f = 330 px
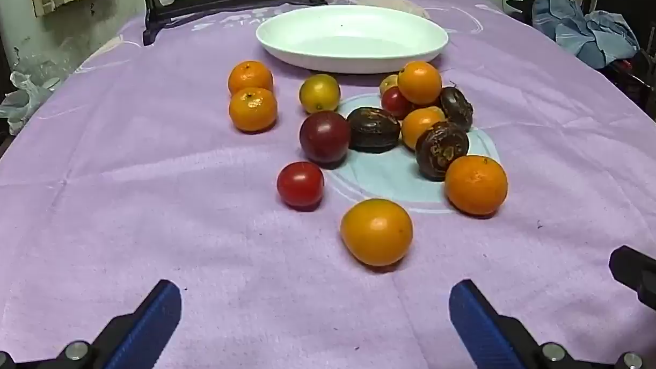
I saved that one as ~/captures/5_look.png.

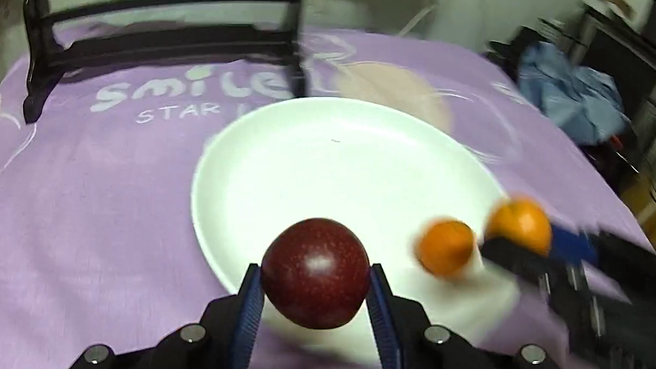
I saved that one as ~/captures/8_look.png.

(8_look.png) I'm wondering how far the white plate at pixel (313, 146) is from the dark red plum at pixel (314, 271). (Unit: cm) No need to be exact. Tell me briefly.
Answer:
roughly 21 cm
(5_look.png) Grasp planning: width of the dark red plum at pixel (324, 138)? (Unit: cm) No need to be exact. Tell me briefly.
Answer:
Somewhere near 4 cm.
